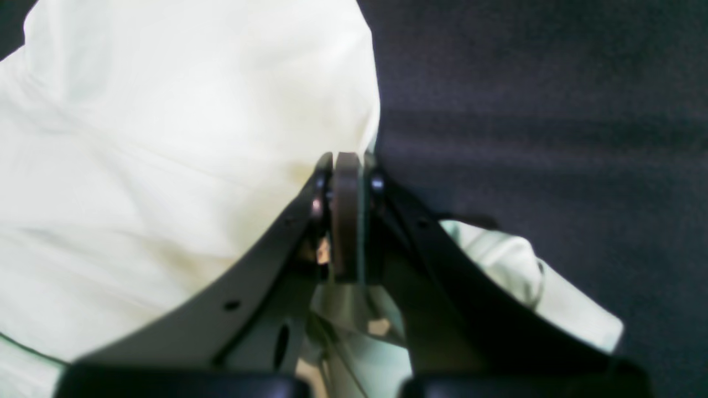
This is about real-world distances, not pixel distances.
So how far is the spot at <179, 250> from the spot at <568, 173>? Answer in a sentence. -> The direct distance between the spot at <179, 250> and the spot at <568, 173> works out to 18.0 cm.
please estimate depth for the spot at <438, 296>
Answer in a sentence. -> Seen from the camera, the spot at <438, 296> lies at a depth of 6.2 cm.
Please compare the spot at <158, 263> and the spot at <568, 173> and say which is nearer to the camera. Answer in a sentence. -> When the spot at <158, 263> and the spot at <568, 173> are compared by distance to the camera, the closer is the spot at <568, 173>.
